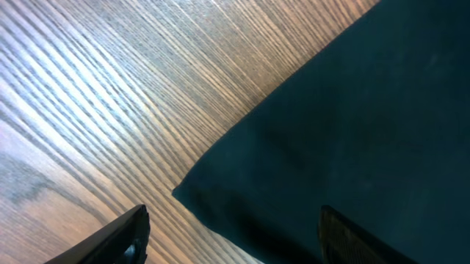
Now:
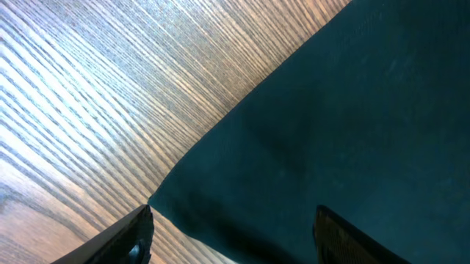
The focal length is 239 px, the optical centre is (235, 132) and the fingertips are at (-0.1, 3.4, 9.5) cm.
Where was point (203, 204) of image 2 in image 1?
[224, 200]
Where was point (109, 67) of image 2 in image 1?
[141, 61]
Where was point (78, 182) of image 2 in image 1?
[107, 173]
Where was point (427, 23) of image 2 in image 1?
out of view
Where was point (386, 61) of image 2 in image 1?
[425, 56]
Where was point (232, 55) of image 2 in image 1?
[263, 50]
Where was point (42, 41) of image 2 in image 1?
[79, 35]
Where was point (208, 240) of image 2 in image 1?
[230, 237]
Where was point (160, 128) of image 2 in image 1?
[187, 123]
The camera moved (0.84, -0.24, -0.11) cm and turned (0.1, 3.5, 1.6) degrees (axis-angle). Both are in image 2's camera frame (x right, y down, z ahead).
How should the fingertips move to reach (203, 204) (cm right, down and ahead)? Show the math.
In image 1: (224, 200)
Lens distortion: small, but the point shifts too little to triangulate reliably
Depth ≈ 18.3 cm
Right of the camera = (x − centre x) × depth ÷ focal length = (203 − 235) × 18.3 ÷ 239 = -2.5 cm
Down from the camera = (y − centre y) × depth ÷ focal length = (204 − 132) × 18.3 ÷ 239 = 5.5 cm
Offset = (right, down, depth) − fingertips = (-2.5, 5.5, 18.3) − (-0.1, 3.4, 9.5) = (-2.4, 2.1, 8.8) cm
Between the fingers? no
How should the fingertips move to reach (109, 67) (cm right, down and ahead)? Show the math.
In image 1: (141, 61)
Lens distortion: small
With the camera's turn undone = (141, 61) rotated by (-0.1, -3.5, -1.6) degrees = (122, 62)
Parallax in x = 122 − 109 = 13 px
Pixels from centre = 122 − 235 = -113 px
Depth = (focal length × move right − pixels from centre × move ahead) ÷ parallax = (239 × 0.84 − (-113) × (-0.11)) ÷ 13 = (200.76 − 12.43) ÷ 13 = 188.33 ÷ 13 = 14.5 cm
Right of the camera = (x − centre x) × depth ÷ focal length = (109 − 235) × 14.5 ÷ 239 = -7.6 cm
Down from the camera = (y − centre y) × depth ÷ focal length = (67 − 132) × 14.5 ÷ 239 = -3.9 cm
Offset = (right, down, depth) − fingertips = (-7.6, -3.9, 14.5) − (-0.1, 3.4, 9.5) = (-7.5, -7.3, 5.0) cm
Between the fingers? no
